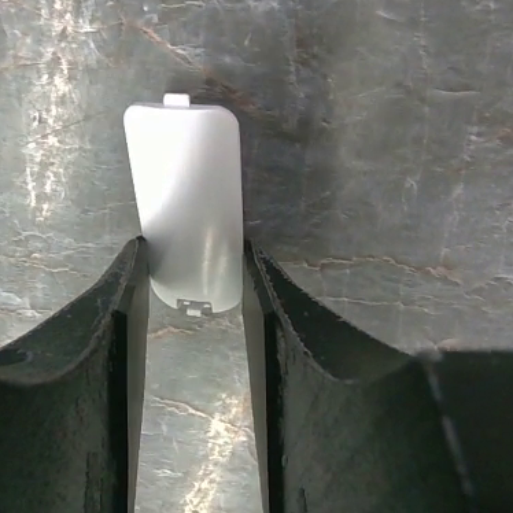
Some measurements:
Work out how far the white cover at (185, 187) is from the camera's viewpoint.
Approximately 132 millimetres
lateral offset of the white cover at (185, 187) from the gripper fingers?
Left: 2 millimetres
